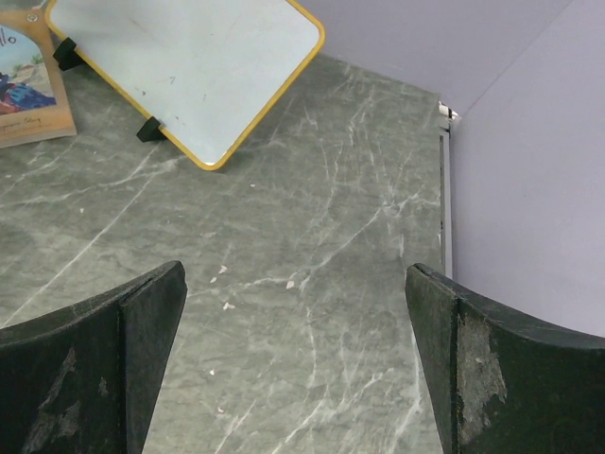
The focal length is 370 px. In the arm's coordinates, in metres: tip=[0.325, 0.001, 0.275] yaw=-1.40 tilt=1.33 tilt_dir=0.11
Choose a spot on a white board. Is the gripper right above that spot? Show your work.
White board: pixel (204, 66)
Where the gripper would land: (243, 347)
Gap right in the picture ≈ -0.074 m
Gap up in the picture ≈ 0.299 m
Picture right, in the arm's axes = (cos(yaw), sin(yaw)) = (cos(-1.40), sin(-1.40)) = (0.170, -0.985)
Picture up, in the arm's axes = (-sin(yaw), cos(yaw)) = (0.985, 0.170)
Move = gap right × picture right + gap up × picture up = -0.074 × (0.170, -0.985) + 0.299 × (0.985, 0.170) = (0.282, 0.124) m
New position = tip + move = (0.325, 0.001) + (0.282, 0.124) = (0.607, 0.125) m
Length of the move = √(0.282² + 0.124²) = 0.308 m
Lined up (within 0.02 m)? 0.308 ≥ 0.02, so no
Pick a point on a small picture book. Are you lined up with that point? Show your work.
Small picture book: pixel (34, 106)
Where the gripper would land: (243, 347)
Gap right in the picture ≈ -0.260 m
Gap up in the picture ≈ 0.253 m
Picture right, in the arm's axes = (cos(yaw), sin(yaw)) = (cos(-1.40), sin(-1.40)) = (0.170, -0.985)
Picture up, in the arm's axes = (-sin(yaw), cos(yaw)) = (0.985, 0.170)
Move = gap right × picture right + gap up × picture up = -0.260 × (0.170, -0.985) + 0.253 × (0.985, 0.170) = (0.205, 0.299) m
New position = tip + move = (0.325, 0.001) + (0.205, 0.299) = (0.530, 0.300) m
Length of the move = √(0.205² + 0.299²) = 0.363 m
Lined up (within 0.02 m)? 0.363 ≥ 0.02, so no
